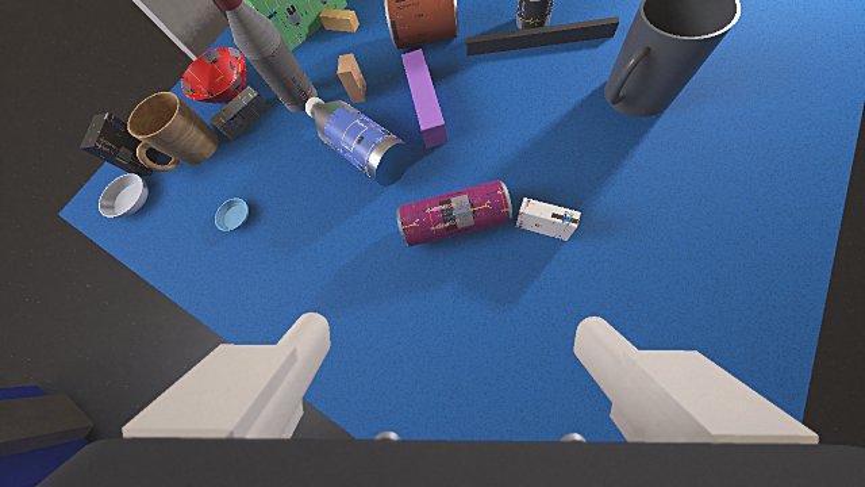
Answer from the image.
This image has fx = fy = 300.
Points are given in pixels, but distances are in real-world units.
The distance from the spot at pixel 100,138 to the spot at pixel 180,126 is 122 mm.
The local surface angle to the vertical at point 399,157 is 0°.
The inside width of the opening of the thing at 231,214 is 50 mm.
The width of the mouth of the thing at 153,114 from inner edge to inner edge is 81 mm.
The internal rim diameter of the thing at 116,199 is 76 mm.
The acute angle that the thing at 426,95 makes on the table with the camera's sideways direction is 77°.
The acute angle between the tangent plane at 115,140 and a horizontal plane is 90°.
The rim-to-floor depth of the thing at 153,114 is 75 mm.
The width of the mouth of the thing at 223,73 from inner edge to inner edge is 116 mm.
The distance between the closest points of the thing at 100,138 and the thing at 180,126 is 40 mm.
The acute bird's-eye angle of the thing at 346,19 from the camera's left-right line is 19°.
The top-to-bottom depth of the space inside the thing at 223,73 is 41 mm.
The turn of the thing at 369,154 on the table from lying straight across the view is 42°.
